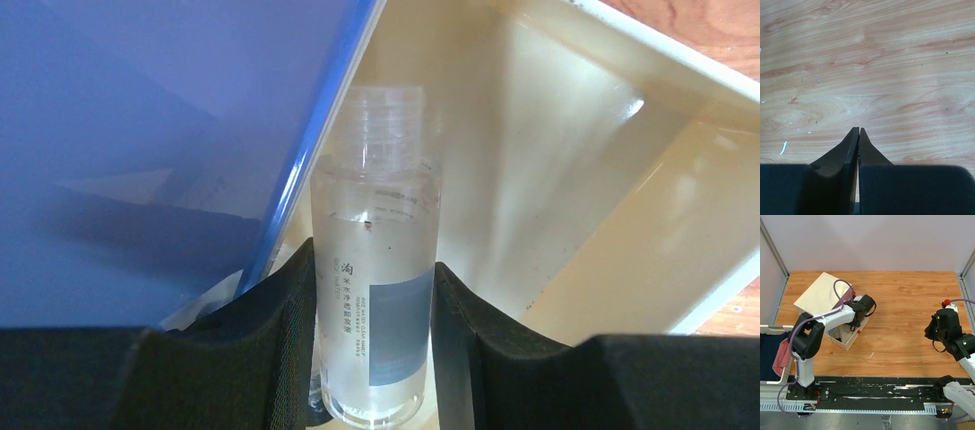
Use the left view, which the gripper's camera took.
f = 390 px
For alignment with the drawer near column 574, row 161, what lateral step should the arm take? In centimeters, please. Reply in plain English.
The lateral shift required before the jaws line up with the drawer near column 574, row 161 is 7.3 centimeters to the right.
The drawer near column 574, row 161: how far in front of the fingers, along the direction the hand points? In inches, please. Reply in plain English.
Along the gripper's pointing direction, the drawer near column 574, row 161 lies ahead of the fingertips by 1.3 inches.
